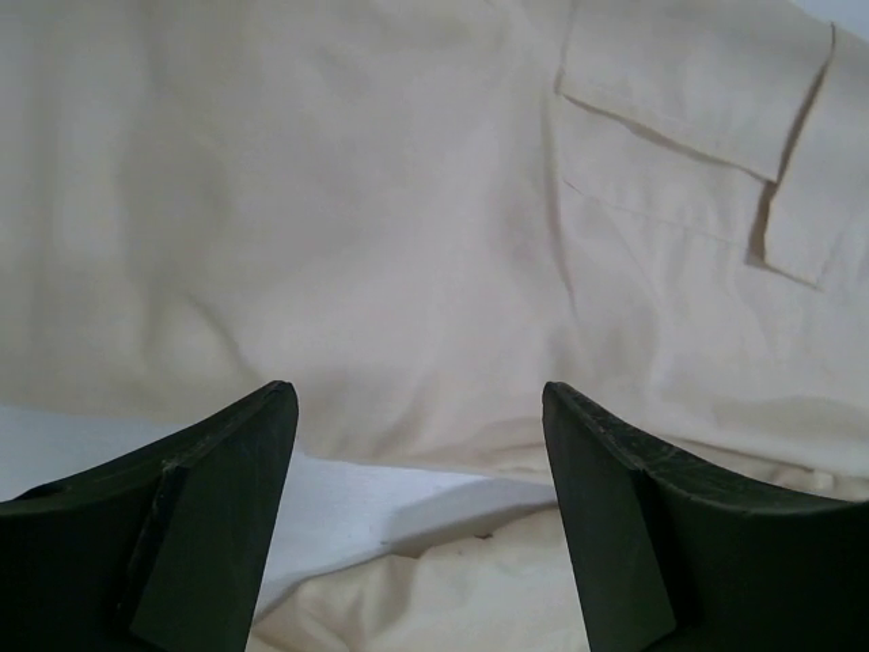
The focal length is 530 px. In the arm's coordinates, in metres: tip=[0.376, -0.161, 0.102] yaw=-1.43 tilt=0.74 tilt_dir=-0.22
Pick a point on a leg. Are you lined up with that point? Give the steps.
Leg: at (341, 204)
Where the gripper would land, going straight down: (367, 337)
Offset right in the image ≈ -0.009 m
Offset up in the image ≈ 0.054 m
Image right, in the arm's axes = (cos(yaw), sin(yaw)) = (cos(-1.43), sin(-1.43)) = (0.140, -0.990)
Image up, in the arm's axes = (-sin(yaw), cos(yaw)) = (0.990, 0.140)
Move = offset right × image right + offset up × image up = -0.009 × (0.140, -0.990) + 0.054 × (0.990, 0.140) = (0.052, 0.016) m
Goal = tip + move = (0.376, -0.161) + (0.052, 0.016) = (0.428, -0.145) m
Length of the move = √(0.052² + 0.016²) = 0.054 m
Lined up (within 0.02 m)? 0.054 ≥ 0.02, so no
